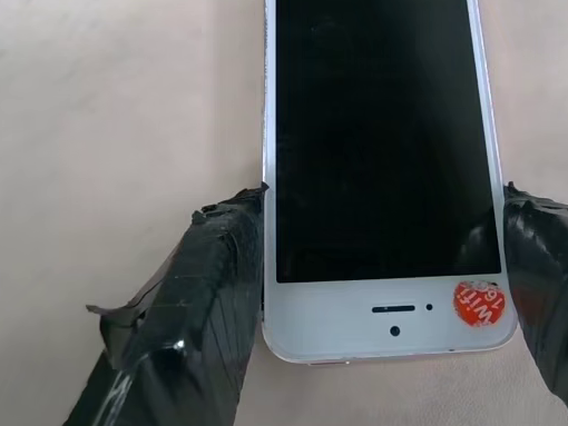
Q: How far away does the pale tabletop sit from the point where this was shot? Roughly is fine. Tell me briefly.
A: Roughly 12 centimeters.
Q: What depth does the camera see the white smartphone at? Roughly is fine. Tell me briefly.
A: The depth is 10 centimeters.
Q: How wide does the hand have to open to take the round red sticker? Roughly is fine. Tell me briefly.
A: Around 1 centimeter, I'd say.
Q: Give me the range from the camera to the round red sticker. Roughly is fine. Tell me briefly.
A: The camera is 9 centimeters from the round red sticker.
